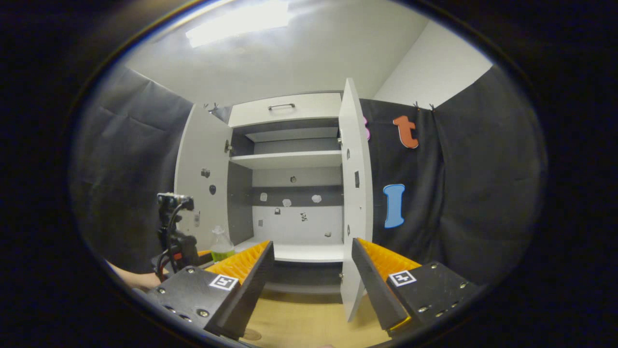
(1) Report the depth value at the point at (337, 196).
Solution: Its depth is about 81.6cm.
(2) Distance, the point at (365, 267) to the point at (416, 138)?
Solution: About 113.8cm apart.
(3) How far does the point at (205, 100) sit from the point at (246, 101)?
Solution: About 218.3cm, straight-line.
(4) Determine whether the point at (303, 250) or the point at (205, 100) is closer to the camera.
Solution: The point at (303, 250) sits closer.
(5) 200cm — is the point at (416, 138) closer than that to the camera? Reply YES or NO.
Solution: YES.
